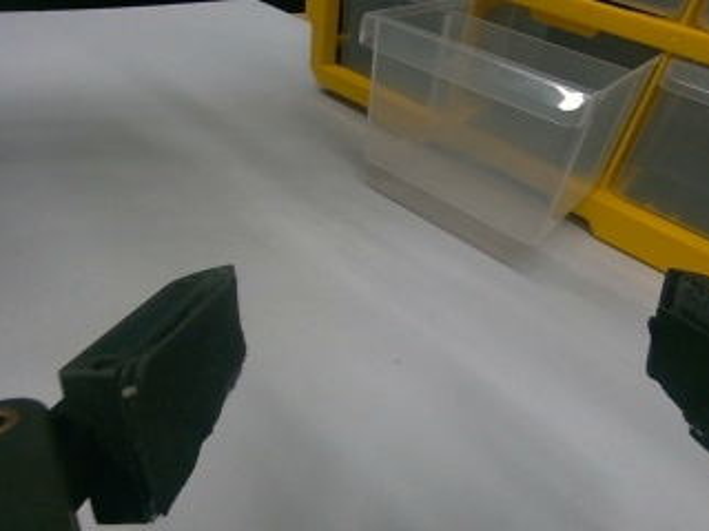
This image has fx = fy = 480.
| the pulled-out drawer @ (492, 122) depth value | 216 mm |
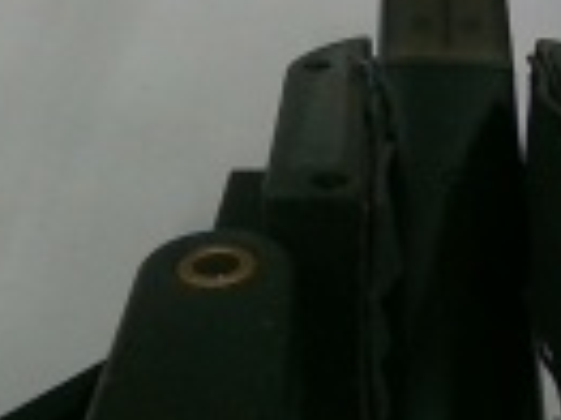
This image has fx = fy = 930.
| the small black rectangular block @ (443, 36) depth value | 94 mm |
